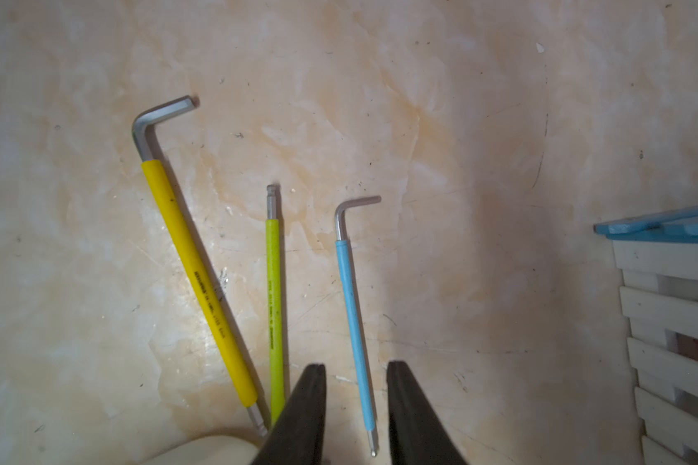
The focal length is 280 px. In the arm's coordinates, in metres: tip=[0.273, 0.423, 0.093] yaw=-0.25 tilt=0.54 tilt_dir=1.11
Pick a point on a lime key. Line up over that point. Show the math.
Lime key: at (275, 304)
Going straight down, the gripper lands at: (337, 324)
Offset right in the picture ~ -0.036 m
Offset up in the picture ~ 0.012 m
Picture right, in the arm's axes = (cos(yaw), sin(yaw)) = (cos(-0.25), sin(-0.25)) = (0.969, -0.247)
Picture up, in the arm's axes = (-sin(yaw), cos(yaw)) = (0.247, 0.969)
Move = offset right * picture right + offset up * picture up = -0.036 * (0.969, -0.247) + 0.012 * (0.247, 0.969) = (-0.032, 0.021) m
Goal = tip + move = (0.273, 0.423) + (-0.032, 0.021) = (0.241, 0.444) m
Length of the move = sqrt((-0.032)**2 + 0.021**2) = 0.038 m
Lined up to begin with (within 0.02 m)? 0.038 >= 0.02, so no
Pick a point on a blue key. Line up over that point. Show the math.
Blue key: at (351, 304)
Going straight down, the gripper lands at: (337, 324)
Offset right in the picture ~ 0.008 m
Offset up in the picture ~ 0.012 m
Picture right, in the arm's axes = (cos(yaw), sin(yaw)) = (cos(-0.25), sin(-0.25)) = (0.969, -0.247)
Picture up, in the arm's axes = (-sin(yaw), cos(yaw)) = (0.247, 0.969)
Move = offset right * picture right + offset up * picture up = 0.008 * (0.969, -0.247) + 0.012 * (0.247, 0.969) = (0.011, 0.010) m
Goal = tip + move = (0.273, 0.423) + (0.011, 0.010) = (0.284, 0.433) m
Length of the move = sqrt(0.011**2 + 0.010**2) = 0.015 m
Lined up to begin with (within 0.02 m)? 0.015 < 0.02, so yes
